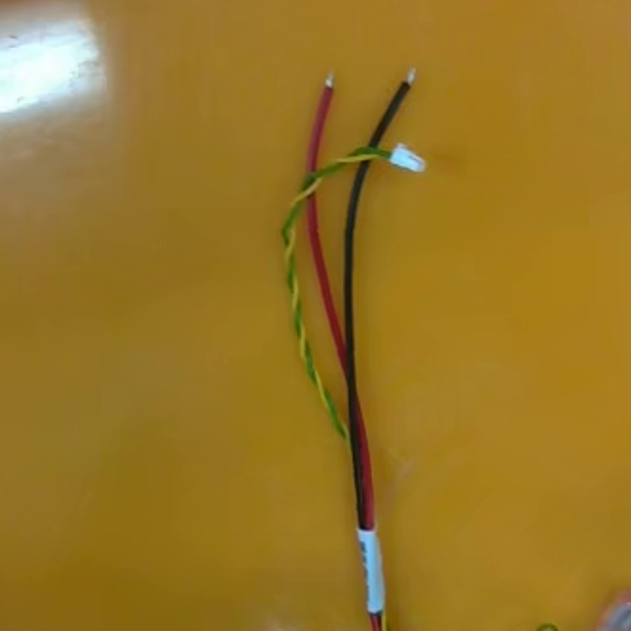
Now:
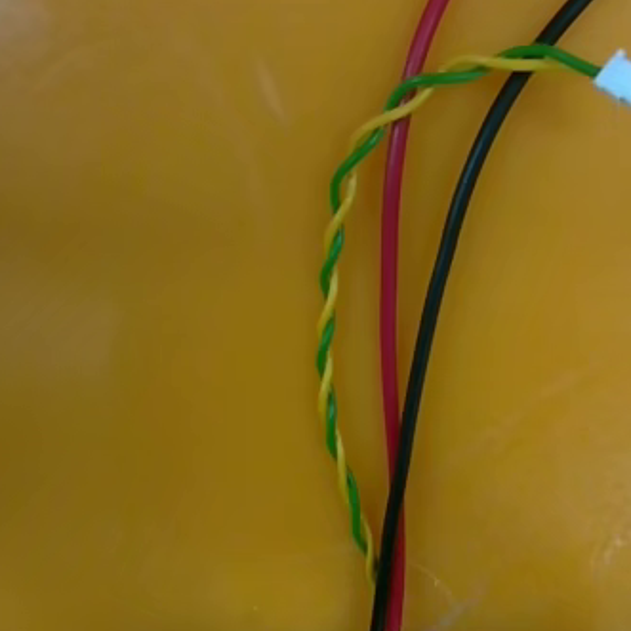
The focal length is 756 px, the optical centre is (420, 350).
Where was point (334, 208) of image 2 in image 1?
[286, 245]
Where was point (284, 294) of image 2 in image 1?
[271, 295]
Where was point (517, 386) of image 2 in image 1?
[406, 326]
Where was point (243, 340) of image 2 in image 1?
[254, 324]
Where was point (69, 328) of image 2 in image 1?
[166, 332]
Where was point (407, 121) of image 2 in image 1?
[313, 194]
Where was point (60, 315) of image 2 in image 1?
[160, 325]
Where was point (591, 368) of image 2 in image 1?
[445, 309]
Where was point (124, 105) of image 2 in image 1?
[175, 212]
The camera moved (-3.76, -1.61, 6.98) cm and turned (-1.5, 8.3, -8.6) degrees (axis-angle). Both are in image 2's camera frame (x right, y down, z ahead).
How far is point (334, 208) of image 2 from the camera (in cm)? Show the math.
Match in image 1: (286, 245)
Lens distortion: small
Without the rotation = (286, 245) rotated by (1.5, -8.3, 8.6) degrees = (189, 193)
Shift in x = 189 - 334 = -145 px
Pixels from centre = 189 - 420 = -231 px
Depth = (focal length * move right - pixels from centre * move ahead) / shift = (756 * (-3.76) - (-231) * 6.98) / (-145) = (-2842.56 - (-1612.38)) / (-145) = -1230.18 / (-145) = 8.5 cm
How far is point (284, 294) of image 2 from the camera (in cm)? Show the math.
Match in image 1: (271, 295)
Lens distortion: small
Without the rotation = (271, 295) rotated by (1.5, -8.3, 8.6) degrees = (165, 241)
Shift in x = 165 - 284 = -119 px
Pixels from centre = 165 - 420 = -255 px
Depth = (focal length * move right - pixels from centre * move ahead) / shift = (756 * (-3.76) - (-255) * 6.98) / (-119) = (-2842.56 - (-1779.9)) / (-119) = -1062.66 / (-119) = 8.9 cm
